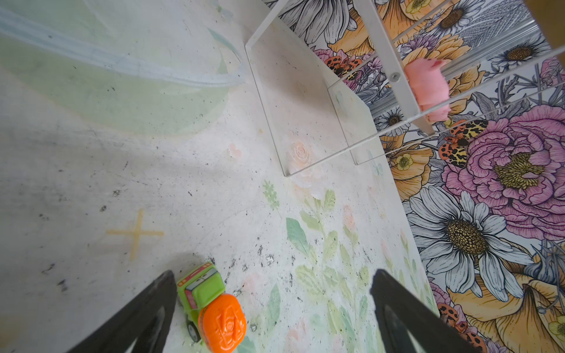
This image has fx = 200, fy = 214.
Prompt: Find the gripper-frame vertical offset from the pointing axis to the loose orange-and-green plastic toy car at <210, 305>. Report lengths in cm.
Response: down 4.0 centimeters

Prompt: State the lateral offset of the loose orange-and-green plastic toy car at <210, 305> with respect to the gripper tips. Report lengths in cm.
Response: left 4.0 centimeters

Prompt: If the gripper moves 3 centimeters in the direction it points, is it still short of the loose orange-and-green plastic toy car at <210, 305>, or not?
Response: no

